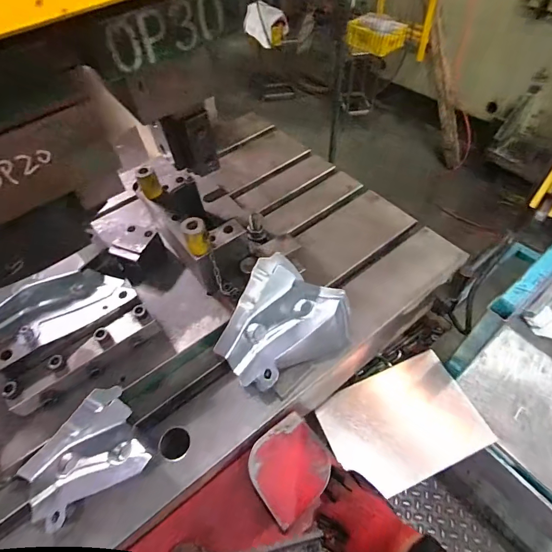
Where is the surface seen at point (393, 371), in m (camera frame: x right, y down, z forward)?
(0.279, 0.226, 0.865)

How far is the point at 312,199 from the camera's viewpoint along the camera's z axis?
0.91m

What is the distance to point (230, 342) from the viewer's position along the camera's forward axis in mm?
600

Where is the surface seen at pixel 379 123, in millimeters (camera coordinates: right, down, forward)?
(737, -1080, 2594)

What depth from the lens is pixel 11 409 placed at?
0.54 meters

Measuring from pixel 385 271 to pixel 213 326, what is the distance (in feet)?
1.19

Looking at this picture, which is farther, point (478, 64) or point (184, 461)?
point (478, 64)

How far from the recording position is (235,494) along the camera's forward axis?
1.979 feet

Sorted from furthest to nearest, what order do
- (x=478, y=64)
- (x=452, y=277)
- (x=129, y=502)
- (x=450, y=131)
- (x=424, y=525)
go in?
(x=450, y=131)
(x=478, y=64)
(x=424, y=525)
(x=452, y=277)
(x=129, y=502)

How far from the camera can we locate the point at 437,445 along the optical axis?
2.463 ft

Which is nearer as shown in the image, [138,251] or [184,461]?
[184,461]

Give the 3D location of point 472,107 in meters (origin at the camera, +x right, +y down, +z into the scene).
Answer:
(1.173, -1.006, 2.177)

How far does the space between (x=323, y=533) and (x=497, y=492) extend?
1.13 meters

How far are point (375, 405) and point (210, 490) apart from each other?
0.40 metres

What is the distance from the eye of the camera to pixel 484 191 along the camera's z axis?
7.586 ft

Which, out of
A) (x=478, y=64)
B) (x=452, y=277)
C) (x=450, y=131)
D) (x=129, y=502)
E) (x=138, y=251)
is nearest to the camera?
(x=129, y=502)

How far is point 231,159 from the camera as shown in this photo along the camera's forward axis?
1.03 metres

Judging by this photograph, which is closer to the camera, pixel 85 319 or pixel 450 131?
pixel 85 319

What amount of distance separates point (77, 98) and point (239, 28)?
2531mm

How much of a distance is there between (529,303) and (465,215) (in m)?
1.56

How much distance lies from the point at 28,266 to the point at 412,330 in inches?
33.36

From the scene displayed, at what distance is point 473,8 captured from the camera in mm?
1906

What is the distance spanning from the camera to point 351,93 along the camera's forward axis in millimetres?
2512
